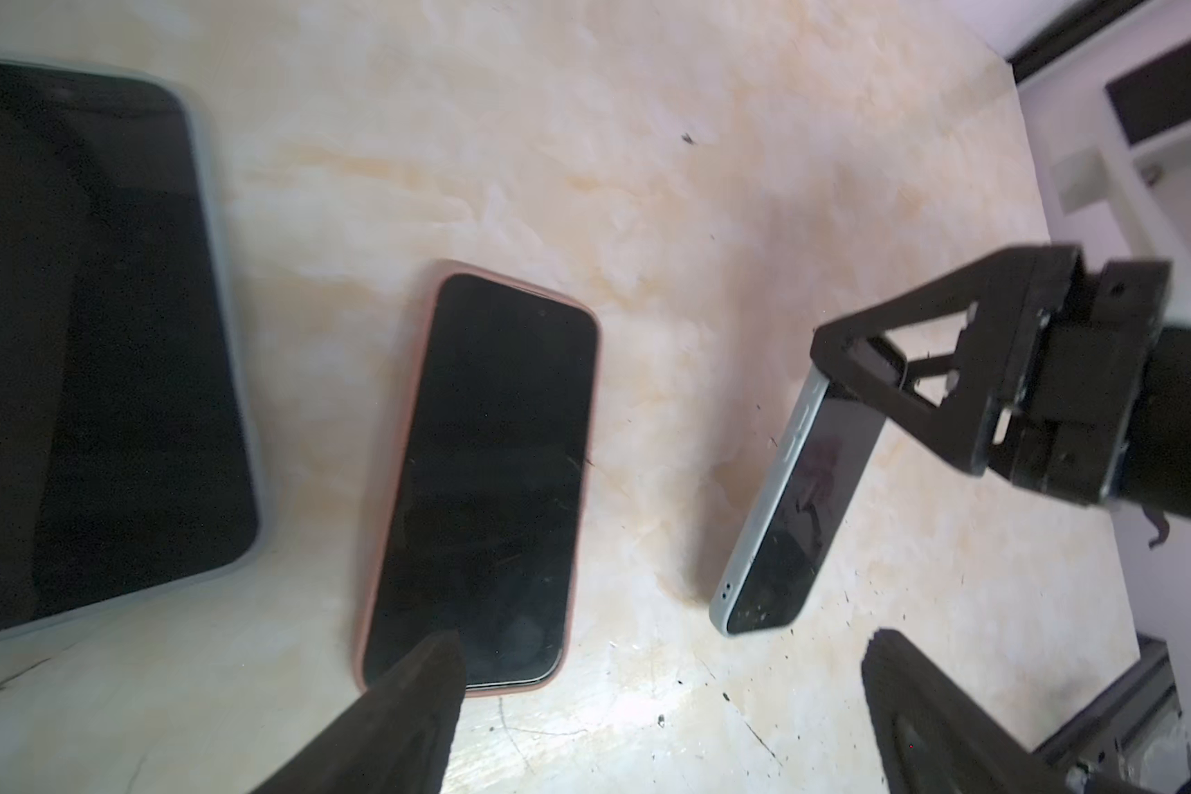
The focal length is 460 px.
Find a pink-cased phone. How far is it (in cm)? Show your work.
Pixel: (485, 482)
Opposite edges: (399, 475), (580, 501)
Size in pixels = sqrt((580 - 399)^2 + (501 - 475)^2) = 183 px
Physical size: about 6.9 cm
Distance from the camera = focal length * physical size / size in pixels = 460 * 6.9 / 183 = 17.3 cm
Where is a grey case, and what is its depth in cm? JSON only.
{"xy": [111, 345], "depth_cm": 13.5}
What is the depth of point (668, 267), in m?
0.259
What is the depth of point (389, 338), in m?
0.181
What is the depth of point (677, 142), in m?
0.280
